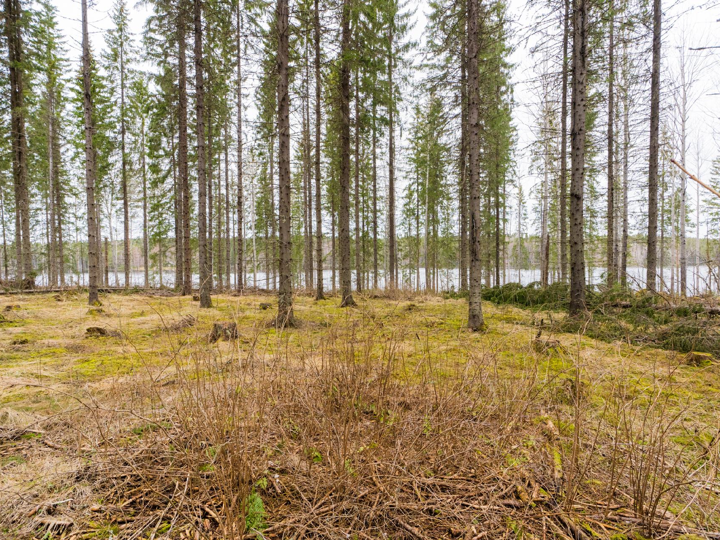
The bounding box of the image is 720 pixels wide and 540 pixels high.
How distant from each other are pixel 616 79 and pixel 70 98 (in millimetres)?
26325

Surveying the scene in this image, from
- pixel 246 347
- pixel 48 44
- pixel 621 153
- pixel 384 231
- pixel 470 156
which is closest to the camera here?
pixel 246 347

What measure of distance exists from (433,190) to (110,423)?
15759 mm

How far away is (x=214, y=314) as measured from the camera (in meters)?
8.60

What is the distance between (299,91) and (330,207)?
1235 centimetres

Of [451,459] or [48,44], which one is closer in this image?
[451,459]

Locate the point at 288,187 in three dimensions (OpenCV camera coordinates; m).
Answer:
(-1.59, -1.83, 6.98)

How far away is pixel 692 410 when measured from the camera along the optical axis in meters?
2.56

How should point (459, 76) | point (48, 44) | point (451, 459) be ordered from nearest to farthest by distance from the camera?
point (451, 459), point (459, 76), point (48, 44)

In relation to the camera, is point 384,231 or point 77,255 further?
point 77,255

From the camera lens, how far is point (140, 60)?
50.7 ft

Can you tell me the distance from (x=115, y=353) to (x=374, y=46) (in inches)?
444

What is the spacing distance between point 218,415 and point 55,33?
23409 mm

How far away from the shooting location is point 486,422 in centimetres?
254

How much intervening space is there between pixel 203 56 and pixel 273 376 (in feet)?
45.7

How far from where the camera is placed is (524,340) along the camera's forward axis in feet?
16.3

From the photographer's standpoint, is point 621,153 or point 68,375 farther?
point 621,153

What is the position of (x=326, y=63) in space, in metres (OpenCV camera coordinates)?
(-0.81, -5.03, 7.63)

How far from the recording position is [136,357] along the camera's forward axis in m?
5.00

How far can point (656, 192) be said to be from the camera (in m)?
10.0

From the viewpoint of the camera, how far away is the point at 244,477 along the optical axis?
1.75m

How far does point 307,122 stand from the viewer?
44.8 feet

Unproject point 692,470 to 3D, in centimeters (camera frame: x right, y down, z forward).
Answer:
(259, 156, 235)
